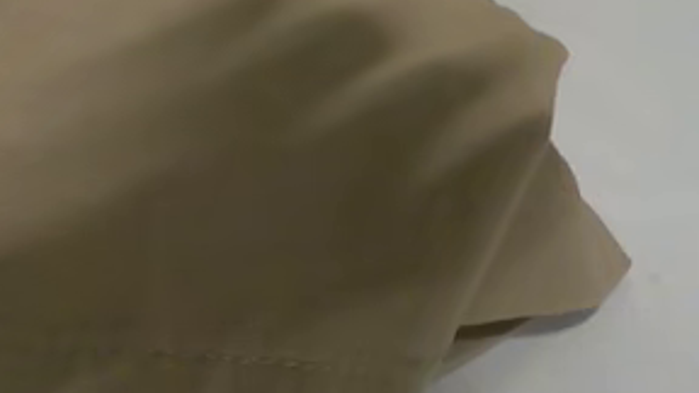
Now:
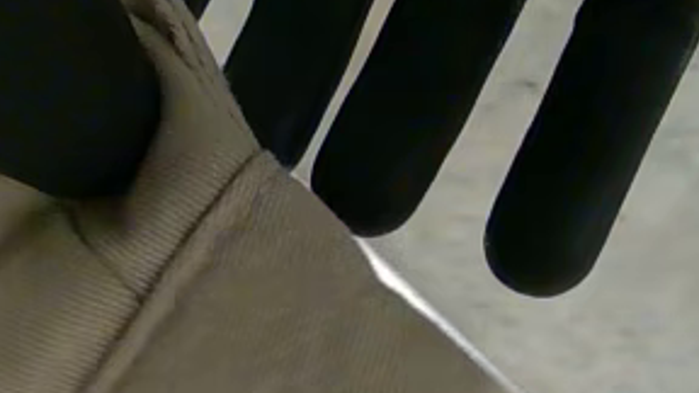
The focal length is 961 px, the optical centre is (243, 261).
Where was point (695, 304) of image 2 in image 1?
out of view
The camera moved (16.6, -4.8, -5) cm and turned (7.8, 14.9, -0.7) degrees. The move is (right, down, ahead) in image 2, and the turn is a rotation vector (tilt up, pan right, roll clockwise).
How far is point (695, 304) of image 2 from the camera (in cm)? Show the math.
Match in image 1: out of view, so can't triangulate
Estimated depth ≈ 60.8 cm
